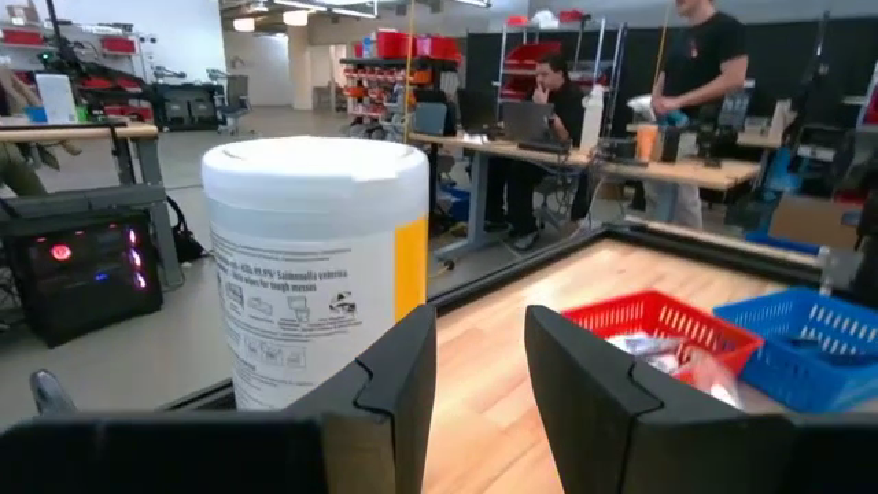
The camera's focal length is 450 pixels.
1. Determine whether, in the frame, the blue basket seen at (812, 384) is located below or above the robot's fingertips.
The blue basket seen at (812, 384) appears below the robot's fingertips in the frame.
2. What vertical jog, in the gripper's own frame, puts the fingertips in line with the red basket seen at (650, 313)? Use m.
You'd move 0.153 m down.
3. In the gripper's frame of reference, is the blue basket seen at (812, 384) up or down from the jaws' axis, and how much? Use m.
It's 0.159 m down.
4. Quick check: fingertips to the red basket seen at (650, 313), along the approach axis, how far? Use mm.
Something like 297 mm.
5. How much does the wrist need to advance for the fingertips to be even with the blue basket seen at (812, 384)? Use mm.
190 mm ahead.
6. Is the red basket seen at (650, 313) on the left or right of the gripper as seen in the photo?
That's right.
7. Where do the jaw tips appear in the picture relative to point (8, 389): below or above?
The jaw tips appear above point (8, 389) in the picture.
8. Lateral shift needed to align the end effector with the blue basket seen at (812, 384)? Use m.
Best guess: 0.277 m right.
